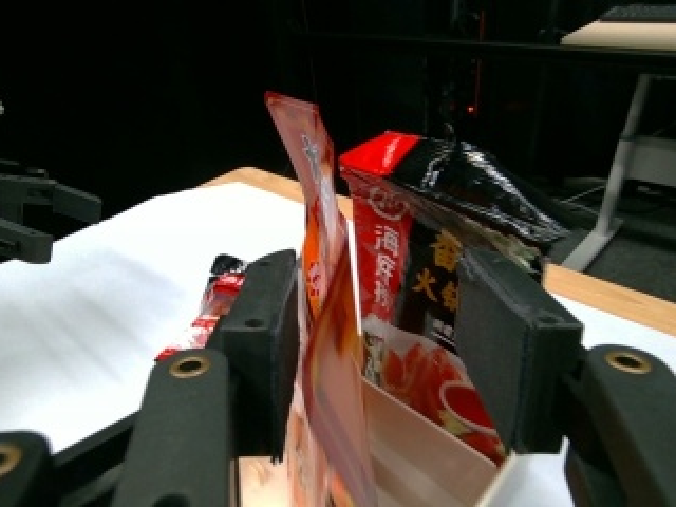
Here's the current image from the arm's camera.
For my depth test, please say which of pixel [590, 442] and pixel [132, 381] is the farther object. pixel [132, 381]
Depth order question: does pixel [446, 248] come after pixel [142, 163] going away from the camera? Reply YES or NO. NO
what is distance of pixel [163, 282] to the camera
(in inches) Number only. 20.2
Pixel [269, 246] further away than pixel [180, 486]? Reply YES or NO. YES
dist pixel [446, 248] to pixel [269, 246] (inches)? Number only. 13.6
